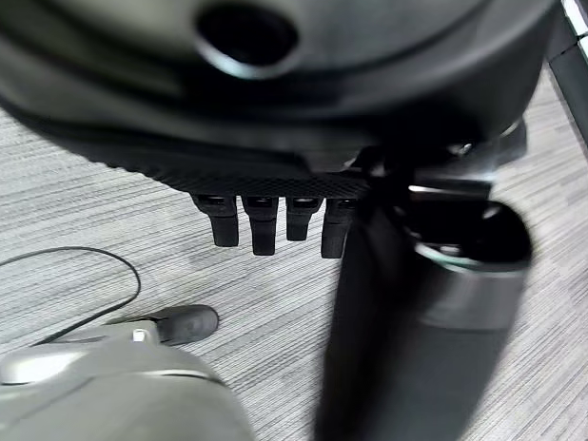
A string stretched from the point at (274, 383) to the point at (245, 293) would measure 7.6 in.
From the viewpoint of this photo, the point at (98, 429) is 5.1 in away.
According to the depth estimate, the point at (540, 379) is 29.1 in from the camera.
